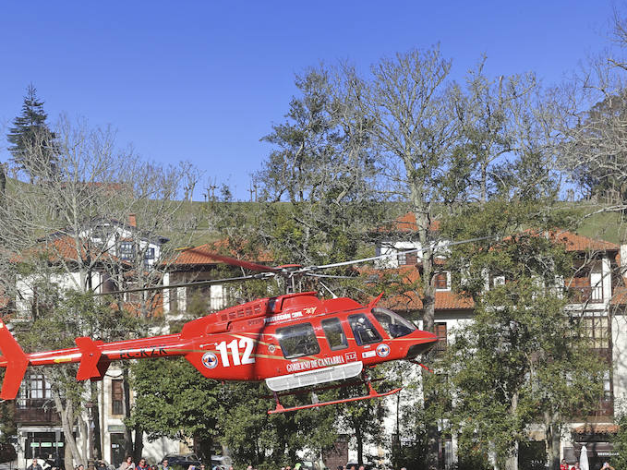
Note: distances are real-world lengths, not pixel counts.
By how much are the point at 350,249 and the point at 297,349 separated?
20.9 m

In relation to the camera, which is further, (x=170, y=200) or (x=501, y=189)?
(x=170, y=200)

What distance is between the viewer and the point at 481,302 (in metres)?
43.9

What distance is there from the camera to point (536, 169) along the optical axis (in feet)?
164

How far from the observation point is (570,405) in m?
43.0

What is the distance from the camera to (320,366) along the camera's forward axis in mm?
24614

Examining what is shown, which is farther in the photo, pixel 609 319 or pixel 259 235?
pixel 609 319

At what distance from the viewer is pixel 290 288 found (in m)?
41.4

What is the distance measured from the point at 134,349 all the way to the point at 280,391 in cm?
382

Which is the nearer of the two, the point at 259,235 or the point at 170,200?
the point at 259,235

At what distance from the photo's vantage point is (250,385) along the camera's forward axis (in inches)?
1711

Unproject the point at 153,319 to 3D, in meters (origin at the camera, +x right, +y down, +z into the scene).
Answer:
(-7.63, 4.05, 53.10)

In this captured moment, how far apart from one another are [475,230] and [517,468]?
1332 centimetres

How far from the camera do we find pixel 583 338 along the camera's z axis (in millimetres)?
46315

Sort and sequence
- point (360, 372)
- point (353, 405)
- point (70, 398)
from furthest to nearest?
point (70, 398) → point (353, 405) → point (360, 372)

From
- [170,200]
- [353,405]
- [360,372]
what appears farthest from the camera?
[170,200]

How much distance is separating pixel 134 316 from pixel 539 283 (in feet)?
60.4

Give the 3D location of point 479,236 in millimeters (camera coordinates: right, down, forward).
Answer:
(6543, 92, 45020)

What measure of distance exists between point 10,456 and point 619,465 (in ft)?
150

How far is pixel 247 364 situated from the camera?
25.1 metres

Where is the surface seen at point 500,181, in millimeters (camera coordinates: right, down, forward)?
(8431, -2394, 51654)

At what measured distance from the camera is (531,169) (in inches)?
1965

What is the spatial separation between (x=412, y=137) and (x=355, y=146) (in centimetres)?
406
